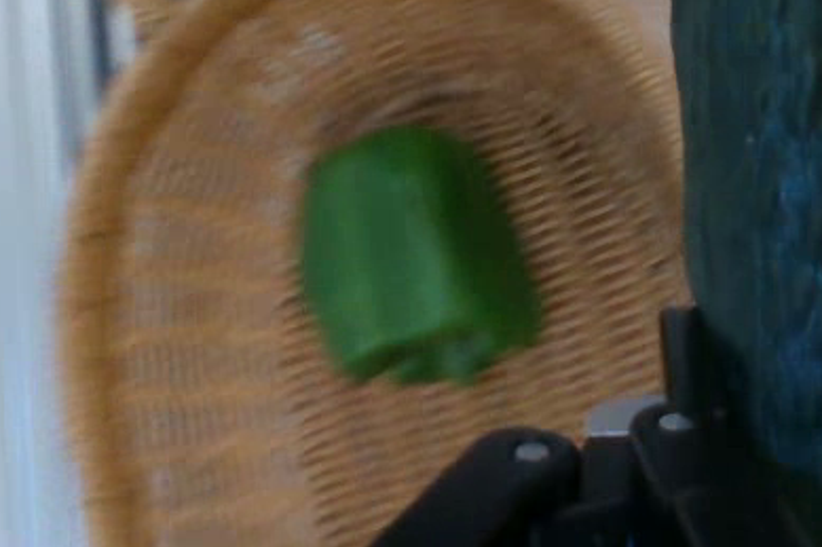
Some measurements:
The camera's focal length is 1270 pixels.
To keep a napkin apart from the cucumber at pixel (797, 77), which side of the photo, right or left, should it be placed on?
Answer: Left
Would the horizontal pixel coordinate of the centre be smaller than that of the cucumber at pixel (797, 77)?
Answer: Yes
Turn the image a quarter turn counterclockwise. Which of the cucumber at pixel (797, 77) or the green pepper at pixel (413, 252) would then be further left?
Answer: The cucumber
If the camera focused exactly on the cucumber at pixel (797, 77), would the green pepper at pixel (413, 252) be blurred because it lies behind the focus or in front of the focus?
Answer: Behind the focus
